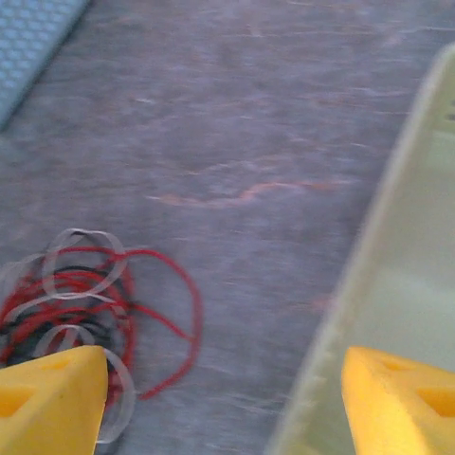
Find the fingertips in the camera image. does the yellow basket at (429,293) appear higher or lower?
higher
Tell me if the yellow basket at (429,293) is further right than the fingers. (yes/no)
yes
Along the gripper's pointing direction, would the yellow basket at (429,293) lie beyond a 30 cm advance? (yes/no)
no
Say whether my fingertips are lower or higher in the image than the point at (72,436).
higher
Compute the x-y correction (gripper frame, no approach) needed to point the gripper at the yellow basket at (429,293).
right: 14.8 cm and down: 8.8 cm
